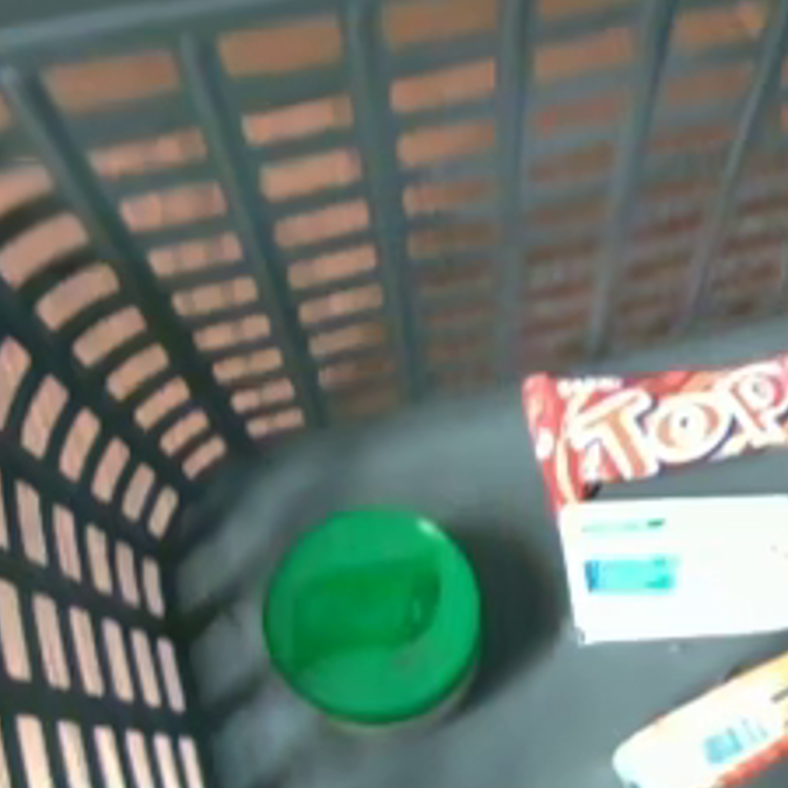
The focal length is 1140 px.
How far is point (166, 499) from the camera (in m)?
0.41
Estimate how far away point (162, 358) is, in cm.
35.1
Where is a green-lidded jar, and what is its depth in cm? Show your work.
Position in the image: (376, 586)
Endpoints: (371, 509), (371, 726)
Apparent size = 726 − 509 = 217 px
Real size ≈ 6.6 cm
Distance = focal length × real size ÷ apparent size = 1140 × 6.6 ÷ 217 = 34.7 cm
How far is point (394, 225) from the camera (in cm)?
32.3
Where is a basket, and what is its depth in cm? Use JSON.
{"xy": [71, 246], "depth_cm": 28.7}
